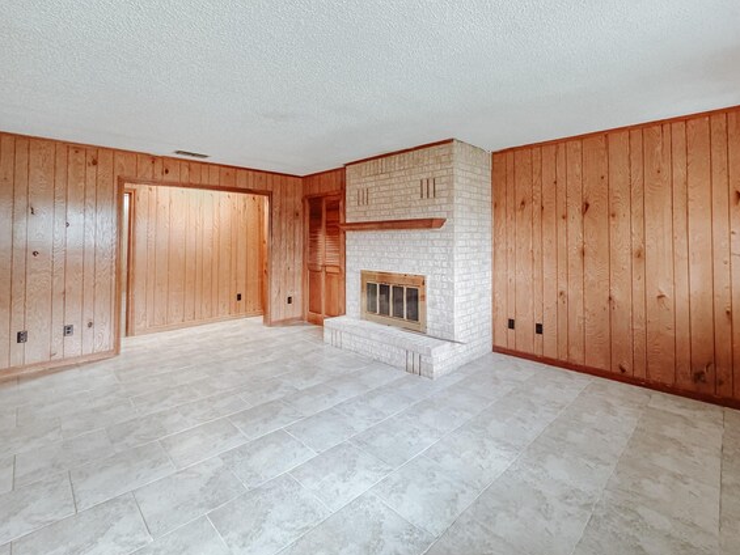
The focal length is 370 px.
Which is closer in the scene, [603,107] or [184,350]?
[603,107]

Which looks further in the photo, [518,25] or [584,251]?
[584,251]

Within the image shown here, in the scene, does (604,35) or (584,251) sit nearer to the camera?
(604,35)

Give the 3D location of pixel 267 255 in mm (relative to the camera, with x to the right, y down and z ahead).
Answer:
(-1596, -348, 5856)

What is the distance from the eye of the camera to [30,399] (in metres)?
3.23

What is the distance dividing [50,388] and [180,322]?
95.7 inches

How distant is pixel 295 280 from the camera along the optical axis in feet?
20.3

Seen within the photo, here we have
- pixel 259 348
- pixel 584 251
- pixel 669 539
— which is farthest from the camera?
pixel 259 348

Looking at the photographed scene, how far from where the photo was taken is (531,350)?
4.00m

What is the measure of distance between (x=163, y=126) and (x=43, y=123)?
3.34ft

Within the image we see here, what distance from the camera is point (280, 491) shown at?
6.47 ft

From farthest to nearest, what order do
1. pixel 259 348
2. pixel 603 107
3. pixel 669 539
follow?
pixel 259 348 > pixel 603 107 > pixel 669 539

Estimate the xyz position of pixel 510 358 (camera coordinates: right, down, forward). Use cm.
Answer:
(160, 91, 409)

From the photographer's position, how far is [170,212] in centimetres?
574

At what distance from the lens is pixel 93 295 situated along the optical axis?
168 inches

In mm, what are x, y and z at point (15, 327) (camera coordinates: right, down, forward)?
(-3524, 497, 3840)

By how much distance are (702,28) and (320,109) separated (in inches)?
94.9

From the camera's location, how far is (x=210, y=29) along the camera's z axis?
1.87 metres

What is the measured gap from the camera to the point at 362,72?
229 centimetres

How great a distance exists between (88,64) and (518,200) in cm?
382

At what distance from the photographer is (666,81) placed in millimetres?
2324

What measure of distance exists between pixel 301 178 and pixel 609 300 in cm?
475

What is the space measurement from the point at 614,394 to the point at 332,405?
2428 millimetres
